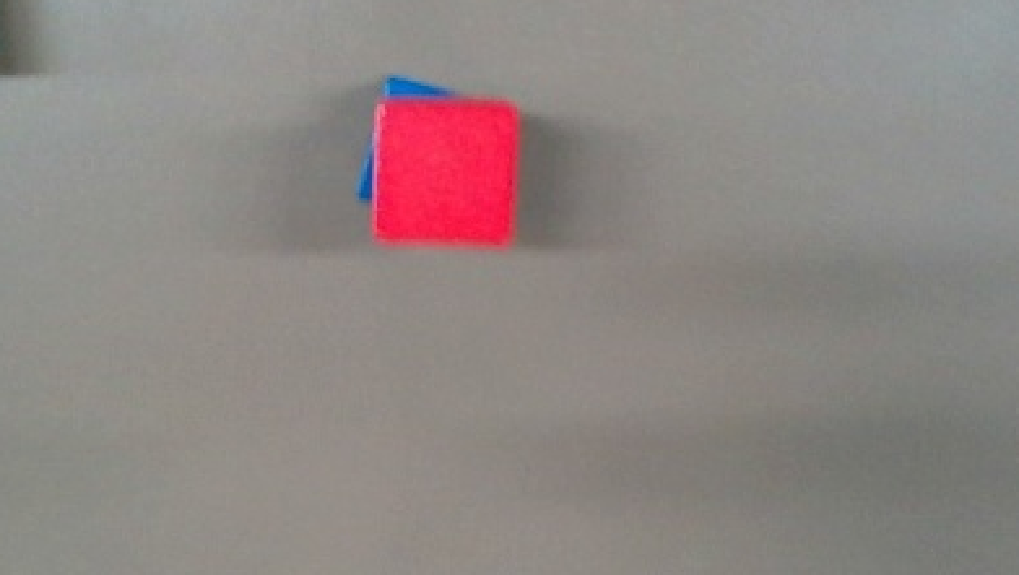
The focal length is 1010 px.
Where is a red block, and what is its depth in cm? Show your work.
Location: (445, 175)
Edges: (443, 243), (448, 100)
Size in pixels = sqrt((448 - 443)**2 + (243 - 100)**2) = 143 px
True size ~ 5.0 cm
Distance from the camera = focal length * true size / size in pixels = 1010 * 5.0 / 143 = 35.3 cm
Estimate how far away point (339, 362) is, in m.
0.472
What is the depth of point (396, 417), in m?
0.478
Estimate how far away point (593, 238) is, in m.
0.455
